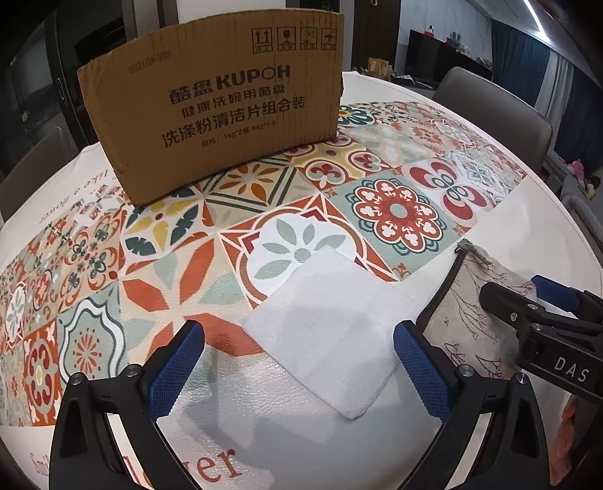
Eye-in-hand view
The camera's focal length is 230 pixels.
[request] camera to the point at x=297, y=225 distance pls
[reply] 16.8 centimeters.
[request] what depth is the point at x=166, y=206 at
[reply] 18.6 centimeters.
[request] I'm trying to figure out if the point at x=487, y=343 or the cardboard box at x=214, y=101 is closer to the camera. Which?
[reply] The point at x=487, y=343.
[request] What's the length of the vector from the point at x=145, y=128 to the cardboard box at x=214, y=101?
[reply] 6.0 centimeters.
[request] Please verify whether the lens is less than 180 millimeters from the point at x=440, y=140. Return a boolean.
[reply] False
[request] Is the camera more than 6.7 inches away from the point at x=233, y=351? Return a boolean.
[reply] False
